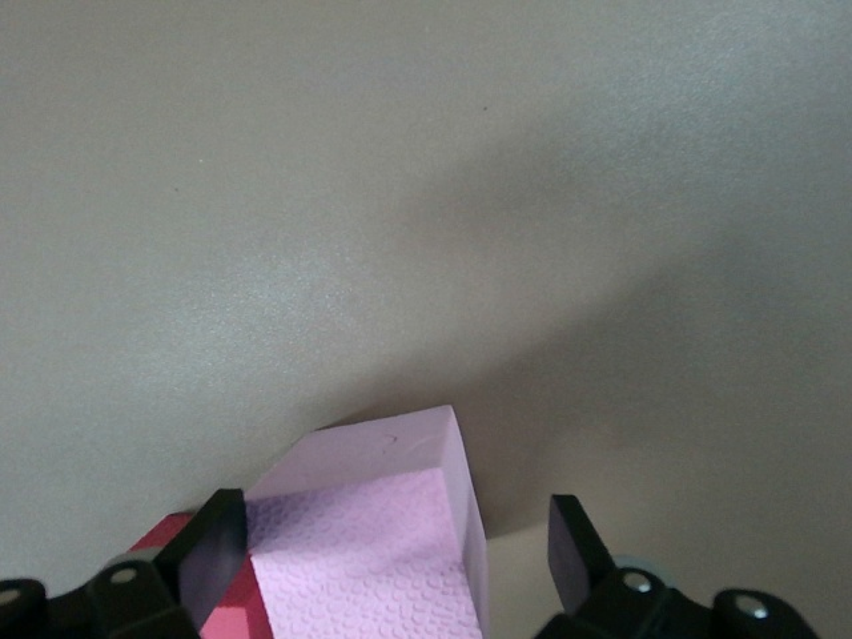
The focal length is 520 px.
To bring the fingertips to the pink block @ (x=373, y=558), the gripper must move one centimetre left, zero centimetres down and two centimetres back.
